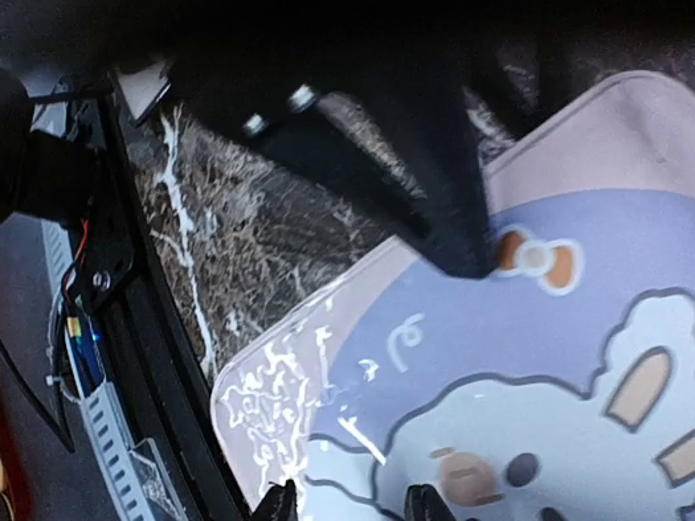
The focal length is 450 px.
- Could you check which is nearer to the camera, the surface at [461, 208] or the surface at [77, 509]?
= surface at [461, 208]
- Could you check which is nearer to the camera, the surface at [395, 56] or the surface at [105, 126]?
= surface at [395, 56]
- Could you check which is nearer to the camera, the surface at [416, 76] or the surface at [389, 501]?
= surface at [416, 76]
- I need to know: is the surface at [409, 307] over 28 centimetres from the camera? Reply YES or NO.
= NO
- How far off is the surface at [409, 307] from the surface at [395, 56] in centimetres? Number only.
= 6.9
